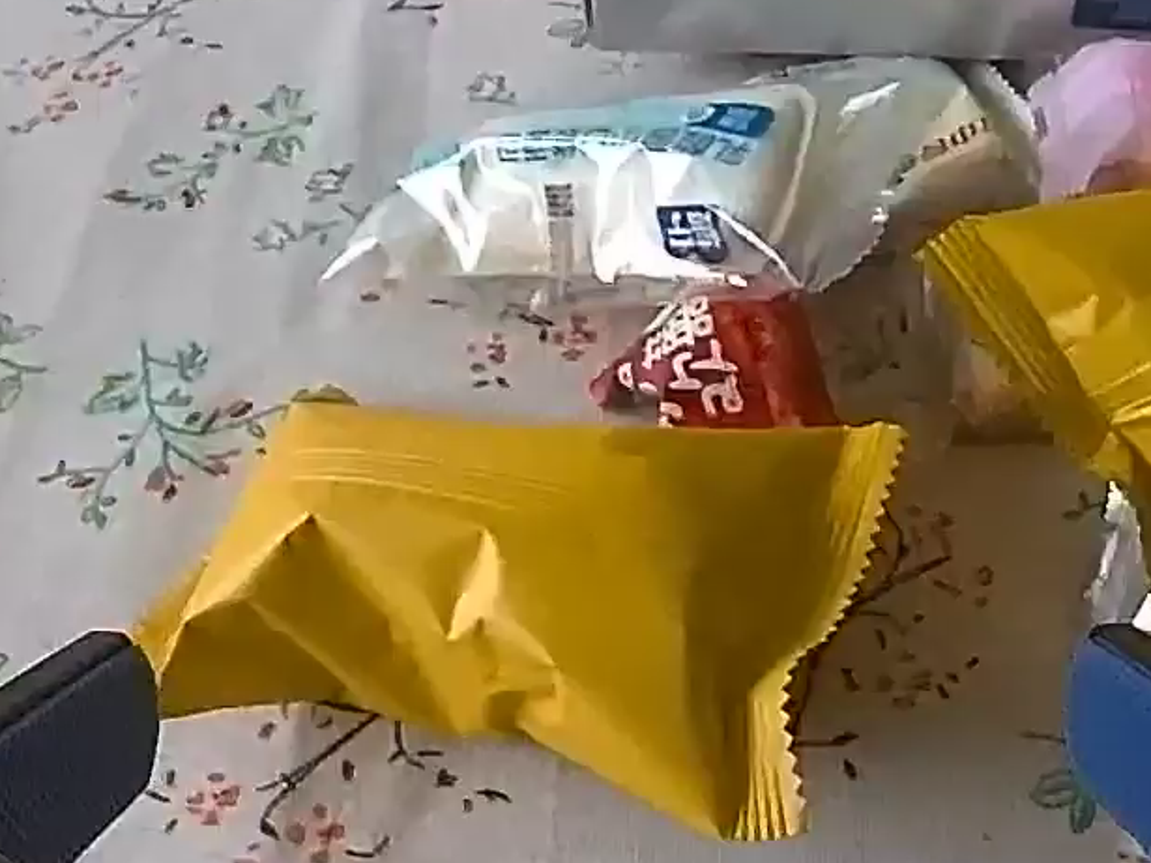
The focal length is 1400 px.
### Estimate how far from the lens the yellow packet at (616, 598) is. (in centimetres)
It's 18.9 cm away.

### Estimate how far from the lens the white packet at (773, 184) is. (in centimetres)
It's 23.5 cm away.

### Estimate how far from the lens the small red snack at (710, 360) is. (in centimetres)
It's 22.9 cm away.

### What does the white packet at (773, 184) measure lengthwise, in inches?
It's about 5.7 in long.

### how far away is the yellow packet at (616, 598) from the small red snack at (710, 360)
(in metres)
Best guess: 0.053 m.

